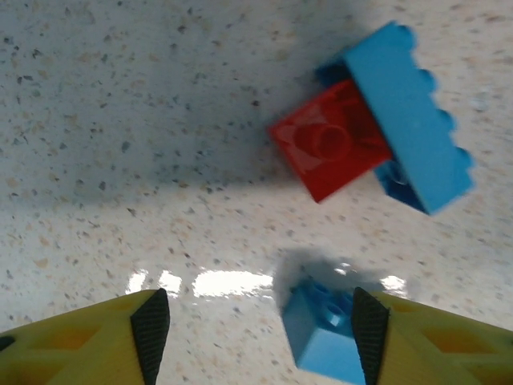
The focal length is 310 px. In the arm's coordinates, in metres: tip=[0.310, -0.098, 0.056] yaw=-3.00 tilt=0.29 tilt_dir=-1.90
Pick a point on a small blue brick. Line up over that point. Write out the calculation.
Small blue brick: at (321, 337)
Spot straight below the gripper: (246, 248)
Gap right in the image ≈ 0.025 m
Gap up in the image ≈ -0.025 m
Image right, in the arm's axes = (cos(yaw), sin(yaw)) = (cos(-3.00), sin(-3.00)) = (-0.990, -0.141)
Image up, in the arm's axes = (-sin(yaw), cos(yaw)) = (0.141, -0.990)
Move = gap right × image right + gap up × image up = 0.025 × (-0.990, -0.141) + (-0.025) × (0.141, -0.990) = (-0.028, 0.021) m
Goal = tip + move = (0.310, -0.098) + (-0.028, 0.021) = (0.282, -0.077) m
Length of the move = √((-0.028)² + 0.021²) = 0.035 m
Lined up already (within 0.02 m)? 0.035 ≥ 0.02, so no
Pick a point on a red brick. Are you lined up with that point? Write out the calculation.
Red brick: at (329, 148)
Spot straight below the gripper: (246, 248)
Gap right in the image ≈ 0.027 m
Gap up in the image ≈ 0.045 m
Image right, in the arm's axes = (cos(yaw), sin(yaw)) = (cos(-3.00), sin(-3.00)) = (-0.990, -0.141)
Image up, in the arm's axes = (-sin(yaw), cos(yaw)) = (0.141, -0.990)
Move = gap right × image right + gap up × image up = 0.027 × (-0.990, -0.141) + 0.045 × (0.141, -0.990) = (-0.020, -0.048) m
Goal = tip + move = (0.310, -0.098) + (-0.020, -0.048) = (0.290, -0.146) m
Length of the move = √((-0.020)² + (-0.048)²) = 0.052 m
Lined up (within 0.02 m)? 0.052 ≥ 0.02, so no
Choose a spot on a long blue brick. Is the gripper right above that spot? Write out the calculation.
Long blue brick: at (409, 112)
Spot straight below the gripper: (246, 248)
Gap right in the image ≈ 0.049 m
Gap up in the image ≈ 0.057 m
Image right, in the arm's axes = (cos(yaw), sin(yaw)) = (cos(-3.00), sin(-3.00)) = (-0.990, -0.141)
Image up, in the arm's axes = (-sin(yaw), cos(yaw)) = (0.141, -0.990)
Move = gap right × image right + gap up × image up = 0.049 × (-0.990, -0.141) + 0.057 × (0.141, -0.990) = (-0.040, -0.063) m
Goal = tip + move = (0.310, -0.098) + (-0.040, -0.063) = (0.270, -0.161) m
Length of the move = √((-0.040)² + (-0.063)²) = 0.075 m
Lined up (within 0.02 m)? 0.075 ≥ 0.02, so no
